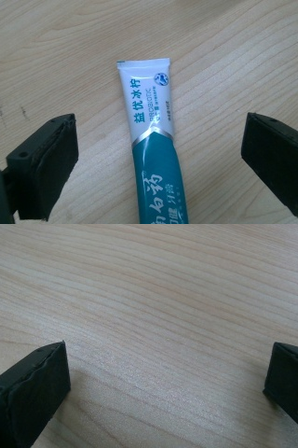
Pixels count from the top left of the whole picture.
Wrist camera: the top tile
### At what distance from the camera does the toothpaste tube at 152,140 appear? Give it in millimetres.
around 149 millimetres

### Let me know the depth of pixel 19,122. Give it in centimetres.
around 18.1 centimetres

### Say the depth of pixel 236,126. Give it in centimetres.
around 16.9 centimetres

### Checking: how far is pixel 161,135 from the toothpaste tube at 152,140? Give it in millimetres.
around 8 millimetres

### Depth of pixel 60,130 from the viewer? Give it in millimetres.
around 79 millimetres

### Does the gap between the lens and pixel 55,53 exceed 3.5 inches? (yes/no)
yes

